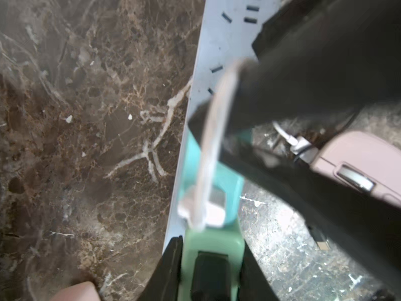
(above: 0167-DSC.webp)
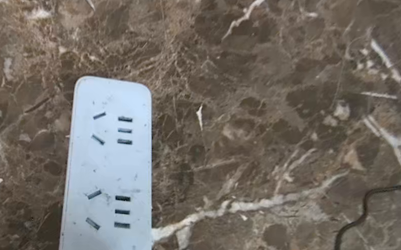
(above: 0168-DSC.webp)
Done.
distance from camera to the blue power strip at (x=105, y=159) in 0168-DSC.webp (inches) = 6.6
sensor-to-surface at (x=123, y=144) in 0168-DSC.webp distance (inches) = 6.9
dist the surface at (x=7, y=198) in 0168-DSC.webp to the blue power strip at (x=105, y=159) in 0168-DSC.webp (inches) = 2.4
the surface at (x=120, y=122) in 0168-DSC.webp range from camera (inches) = 7.1
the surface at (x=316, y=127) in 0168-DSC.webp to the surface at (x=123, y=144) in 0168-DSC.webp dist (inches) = 6.0
